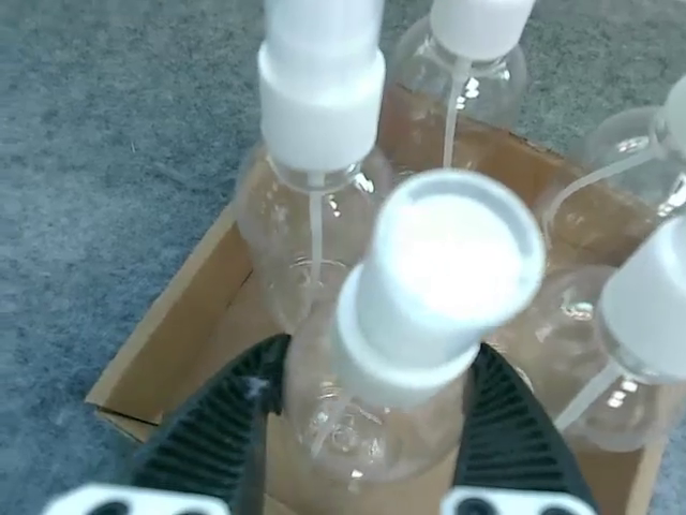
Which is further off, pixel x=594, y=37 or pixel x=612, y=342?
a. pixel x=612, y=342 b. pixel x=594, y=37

b

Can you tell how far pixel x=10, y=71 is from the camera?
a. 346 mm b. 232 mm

b

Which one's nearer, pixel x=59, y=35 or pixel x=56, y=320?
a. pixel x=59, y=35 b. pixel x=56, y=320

b

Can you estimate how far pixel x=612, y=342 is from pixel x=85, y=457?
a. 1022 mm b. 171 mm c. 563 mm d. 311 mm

b

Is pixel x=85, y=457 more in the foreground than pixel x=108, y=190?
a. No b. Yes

b

